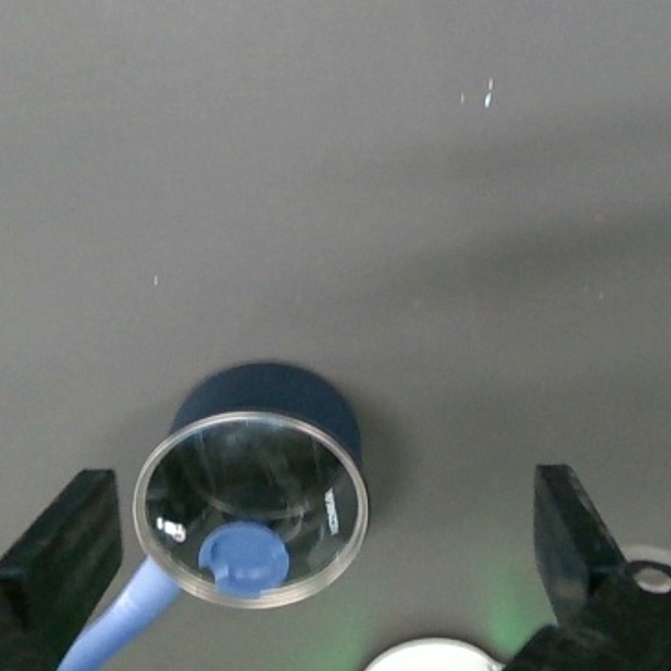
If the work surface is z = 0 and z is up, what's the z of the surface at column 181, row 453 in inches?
approx. 3.0 inches
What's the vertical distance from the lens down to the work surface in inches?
approx. 20.3 inches
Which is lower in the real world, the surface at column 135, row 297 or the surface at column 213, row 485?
the surface at column 135, row 297
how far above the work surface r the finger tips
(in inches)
approx. 15.0 inches
